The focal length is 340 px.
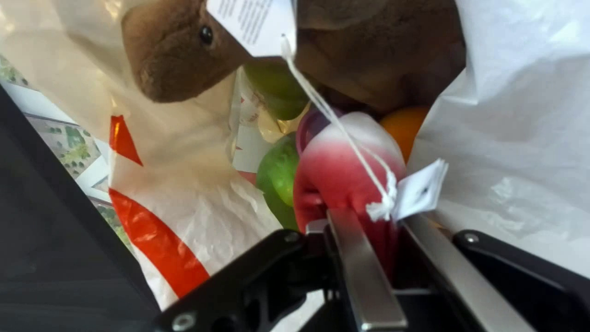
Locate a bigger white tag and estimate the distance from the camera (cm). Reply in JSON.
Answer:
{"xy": [258, 23], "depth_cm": 11.1}

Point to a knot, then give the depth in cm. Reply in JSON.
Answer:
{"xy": [380, 209], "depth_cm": 12.0}

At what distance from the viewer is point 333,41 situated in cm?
14.8

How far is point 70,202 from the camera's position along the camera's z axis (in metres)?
0.941

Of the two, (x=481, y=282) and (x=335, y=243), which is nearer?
(x=481, y=282)

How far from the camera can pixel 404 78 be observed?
0.181m

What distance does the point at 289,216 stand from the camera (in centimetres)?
27.2

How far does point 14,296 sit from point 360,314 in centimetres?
109.4

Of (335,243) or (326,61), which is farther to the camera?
(326,61)

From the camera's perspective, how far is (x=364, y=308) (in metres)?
0.075

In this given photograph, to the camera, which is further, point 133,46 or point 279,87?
point 279,87

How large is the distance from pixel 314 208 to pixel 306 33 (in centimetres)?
7.3

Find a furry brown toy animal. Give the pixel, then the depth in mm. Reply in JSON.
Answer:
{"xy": [179, 51], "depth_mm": 128}

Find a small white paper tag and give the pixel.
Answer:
(419,191)

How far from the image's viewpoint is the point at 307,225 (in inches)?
5.28

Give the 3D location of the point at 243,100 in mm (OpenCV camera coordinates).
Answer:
(-44, -56, 281)

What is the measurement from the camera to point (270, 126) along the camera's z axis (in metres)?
0.296

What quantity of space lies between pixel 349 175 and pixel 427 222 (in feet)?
0.119

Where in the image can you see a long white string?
(319, 100)

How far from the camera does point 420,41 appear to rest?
0.156 meters

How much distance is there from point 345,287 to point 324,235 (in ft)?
0.118

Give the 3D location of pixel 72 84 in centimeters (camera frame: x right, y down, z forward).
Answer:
(-11.4, -4.3, 17.2)
